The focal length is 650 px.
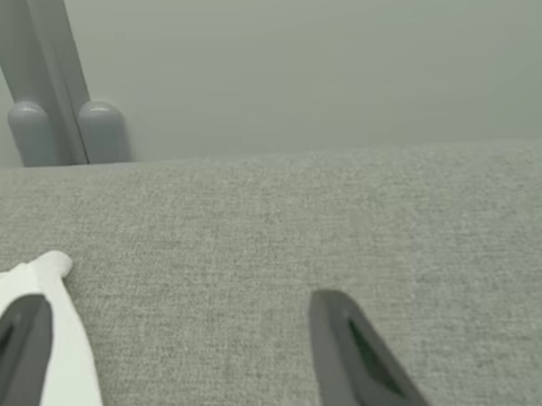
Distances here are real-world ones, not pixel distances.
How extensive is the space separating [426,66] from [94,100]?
0.273 metres

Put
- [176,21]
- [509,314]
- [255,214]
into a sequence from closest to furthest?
[509,314] → [255,214] → [176,21]

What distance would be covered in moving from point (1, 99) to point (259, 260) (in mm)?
443

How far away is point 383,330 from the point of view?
19.0 cm

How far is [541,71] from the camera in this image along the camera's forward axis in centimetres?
53.8

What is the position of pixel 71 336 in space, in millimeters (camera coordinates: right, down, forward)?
(-58, 40, 183)

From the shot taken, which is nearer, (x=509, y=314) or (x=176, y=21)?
(x=509, y=314)

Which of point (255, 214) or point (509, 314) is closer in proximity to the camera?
point (509, 314)

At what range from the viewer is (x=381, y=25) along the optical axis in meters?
0.516

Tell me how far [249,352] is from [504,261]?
85 millimetres

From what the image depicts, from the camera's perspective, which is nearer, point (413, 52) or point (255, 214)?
point (255, 214)

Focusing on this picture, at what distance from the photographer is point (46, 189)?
25.8cm

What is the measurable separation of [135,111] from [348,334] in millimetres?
498

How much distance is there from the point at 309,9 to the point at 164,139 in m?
0.168

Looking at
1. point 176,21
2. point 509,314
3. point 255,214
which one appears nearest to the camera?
point 509,314

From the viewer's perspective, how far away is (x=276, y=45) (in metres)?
0.526

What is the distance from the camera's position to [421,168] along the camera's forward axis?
10.33 inches

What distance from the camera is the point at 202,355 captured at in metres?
0.183

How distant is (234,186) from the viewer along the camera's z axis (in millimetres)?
258

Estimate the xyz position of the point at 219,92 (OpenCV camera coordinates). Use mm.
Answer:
(-44, -92, 554)

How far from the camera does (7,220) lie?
0.789 feet

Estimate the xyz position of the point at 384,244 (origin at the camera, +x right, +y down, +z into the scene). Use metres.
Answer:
(0.036, 0.014, 0.221)

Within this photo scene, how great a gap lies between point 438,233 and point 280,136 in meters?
0.365
